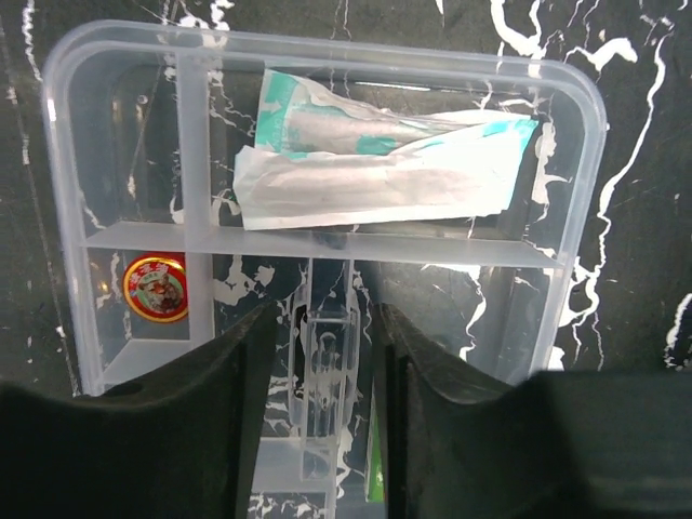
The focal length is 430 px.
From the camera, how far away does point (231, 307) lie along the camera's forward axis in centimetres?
15.8

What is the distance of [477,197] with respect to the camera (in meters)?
0.140

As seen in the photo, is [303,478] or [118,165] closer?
[118,165]

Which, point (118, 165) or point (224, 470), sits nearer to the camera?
point (224, 470)

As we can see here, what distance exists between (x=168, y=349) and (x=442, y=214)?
112mm

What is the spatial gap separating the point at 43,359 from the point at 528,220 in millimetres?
189

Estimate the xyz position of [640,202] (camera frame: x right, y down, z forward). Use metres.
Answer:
(0.110, -0.023, 0.157)

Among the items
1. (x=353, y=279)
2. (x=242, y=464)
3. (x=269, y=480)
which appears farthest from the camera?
(x=269, y=480)

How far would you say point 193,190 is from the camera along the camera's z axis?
0.143 metres

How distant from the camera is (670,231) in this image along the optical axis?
0.162 metres

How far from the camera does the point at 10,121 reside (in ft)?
0.434

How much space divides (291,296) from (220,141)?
6.0 cm

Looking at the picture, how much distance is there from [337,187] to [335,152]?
0.035 feet

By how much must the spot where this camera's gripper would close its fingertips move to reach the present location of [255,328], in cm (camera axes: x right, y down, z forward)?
(-1.6, 0.1, -3.5)

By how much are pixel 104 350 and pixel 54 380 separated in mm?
24

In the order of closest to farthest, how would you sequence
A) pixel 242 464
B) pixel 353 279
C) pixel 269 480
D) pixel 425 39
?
pixel 242 464, pixel 425 39, pixel 353 279, pixel 269 480

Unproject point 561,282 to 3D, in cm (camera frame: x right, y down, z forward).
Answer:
(8.4, 0.7, 16.5)

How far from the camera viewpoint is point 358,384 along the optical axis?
0.568 ft

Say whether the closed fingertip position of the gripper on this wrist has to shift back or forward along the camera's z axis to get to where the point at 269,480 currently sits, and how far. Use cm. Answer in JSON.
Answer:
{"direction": "forward", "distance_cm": 3.6}

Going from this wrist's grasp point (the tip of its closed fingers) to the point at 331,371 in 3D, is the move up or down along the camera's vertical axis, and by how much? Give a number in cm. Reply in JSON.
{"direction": "down", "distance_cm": 2.6}

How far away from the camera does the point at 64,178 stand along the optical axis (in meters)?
0.139

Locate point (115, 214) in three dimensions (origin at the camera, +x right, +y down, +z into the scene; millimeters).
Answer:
(-79, -17, 144)

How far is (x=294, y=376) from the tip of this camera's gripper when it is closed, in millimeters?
37

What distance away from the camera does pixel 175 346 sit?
0.161m

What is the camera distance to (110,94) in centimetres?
13.2

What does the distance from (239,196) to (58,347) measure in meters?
0.094

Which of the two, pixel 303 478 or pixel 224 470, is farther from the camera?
pixel 303 478
